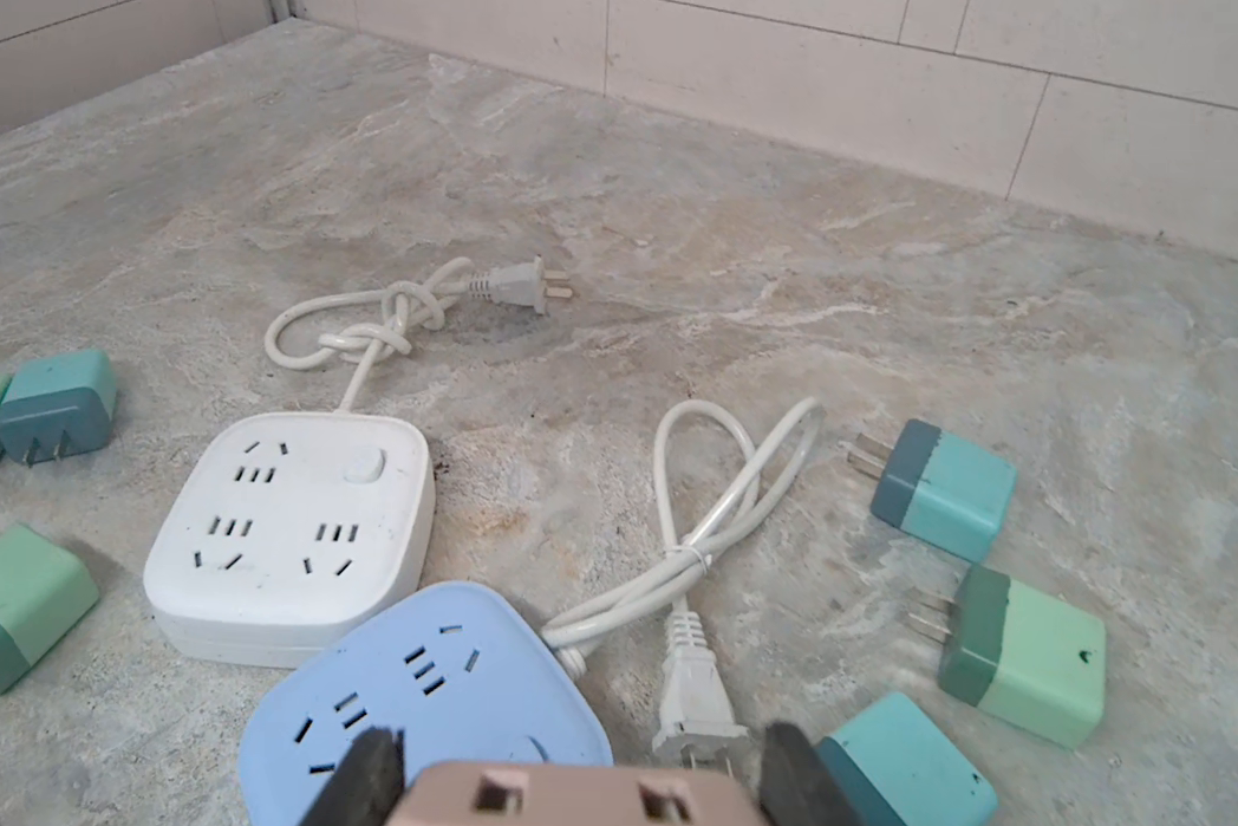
With the gripper fingers opening to 10cm, is the teal plug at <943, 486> narrow enough to fit between them? yes
The teal plug is fixed in place; which horizontal direction should the blue socket block at <60, 402> be shifted to reach it? right
